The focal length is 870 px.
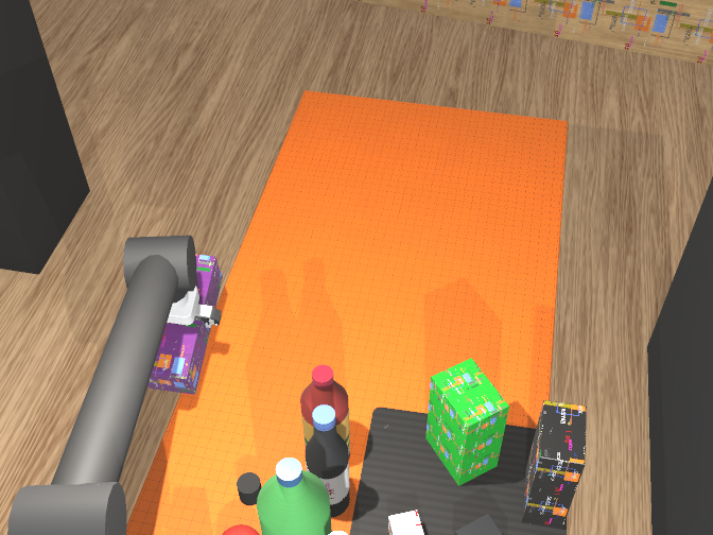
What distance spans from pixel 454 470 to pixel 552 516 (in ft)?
0.511

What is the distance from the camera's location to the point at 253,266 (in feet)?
5.351

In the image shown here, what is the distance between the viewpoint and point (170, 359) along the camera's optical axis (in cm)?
132.3

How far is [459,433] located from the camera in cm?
123.3

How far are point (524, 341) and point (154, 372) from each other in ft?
2.054

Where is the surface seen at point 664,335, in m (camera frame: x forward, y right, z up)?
(2.217, 0.787, -0.175)

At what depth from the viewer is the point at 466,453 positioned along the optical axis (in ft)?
4.111

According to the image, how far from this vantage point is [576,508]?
2094 mm

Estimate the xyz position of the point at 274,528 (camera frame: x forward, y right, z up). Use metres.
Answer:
(1.026, -0.097, -0.306)

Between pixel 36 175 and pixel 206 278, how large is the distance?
53.85 inches

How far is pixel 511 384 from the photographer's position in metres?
1.445

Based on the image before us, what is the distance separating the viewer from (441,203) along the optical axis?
1.742 metres

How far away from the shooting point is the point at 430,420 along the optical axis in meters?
1.326

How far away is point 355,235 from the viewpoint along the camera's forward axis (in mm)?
1684

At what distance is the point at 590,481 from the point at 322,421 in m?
1.232

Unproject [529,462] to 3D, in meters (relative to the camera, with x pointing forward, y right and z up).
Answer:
(1.283, 0.256, -0.287)

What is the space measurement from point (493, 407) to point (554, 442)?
10.0cm

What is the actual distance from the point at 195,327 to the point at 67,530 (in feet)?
1.973
